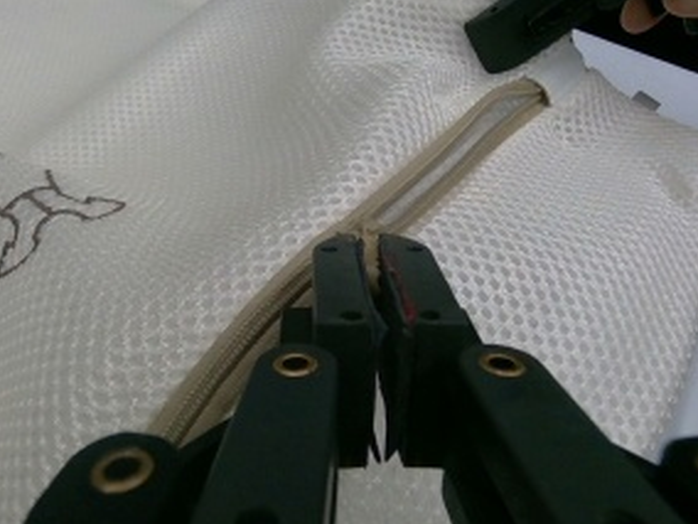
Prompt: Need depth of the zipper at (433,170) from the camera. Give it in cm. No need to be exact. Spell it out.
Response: Seventeen centimetres.

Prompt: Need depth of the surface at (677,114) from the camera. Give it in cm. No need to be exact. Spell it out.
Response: Thirty-eight centimetres.

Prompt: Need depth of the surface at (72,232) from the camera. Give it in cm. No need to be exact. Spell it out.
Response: Eighteen centimetres.

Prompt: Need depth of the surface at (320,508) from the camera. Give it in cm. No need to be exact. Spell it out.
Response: Five centimetres.

